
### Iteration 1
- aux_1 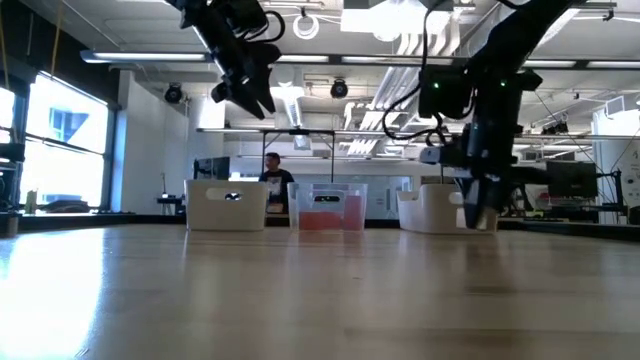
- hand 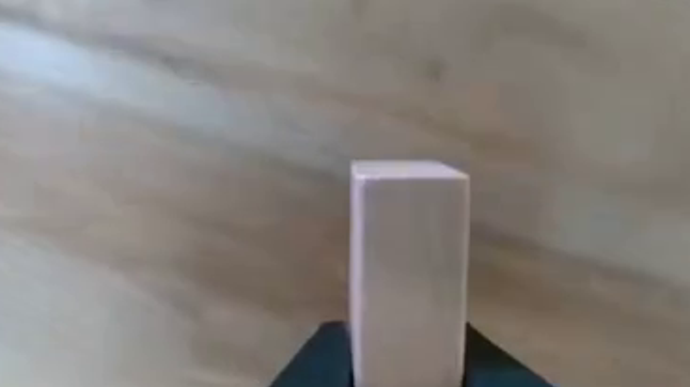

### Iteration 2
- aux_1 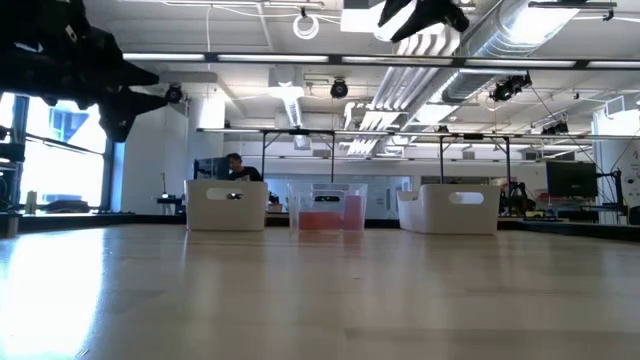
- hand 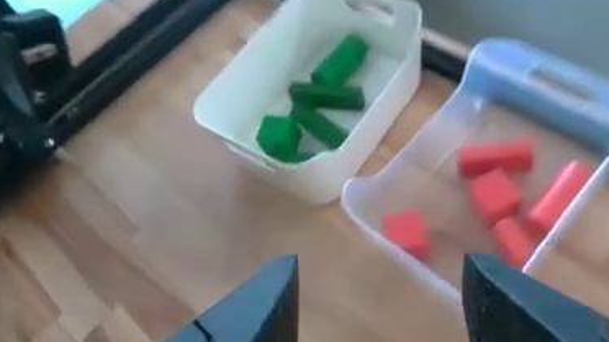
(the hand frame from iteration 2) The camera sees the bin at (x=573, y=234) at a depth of 16 inches.
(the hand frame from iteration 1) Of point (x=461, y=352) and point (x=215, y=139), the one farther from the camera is point (x=215, y=139).
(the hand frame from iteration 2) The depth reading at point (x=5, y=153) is 23 inches.
